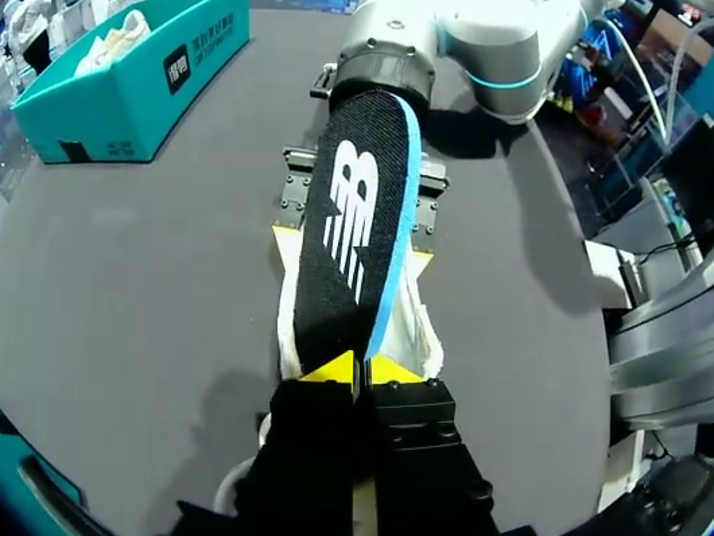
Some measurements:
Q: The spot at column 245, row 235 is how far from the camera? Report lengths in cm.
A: 25.3 centimeters
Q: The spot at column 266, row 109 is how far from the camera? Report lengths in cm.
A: 32.7 centimeters
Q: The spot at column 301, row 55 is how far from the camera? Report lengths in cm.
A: 40.2 centimeters
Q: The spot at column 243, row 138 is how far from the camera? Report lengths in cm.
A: 30.0 centimeters
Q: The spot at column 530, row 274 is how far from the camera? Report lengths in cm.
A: 28.9 centimeters
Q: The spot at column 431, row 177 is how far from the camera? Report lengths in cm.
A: 20.3 centimeters
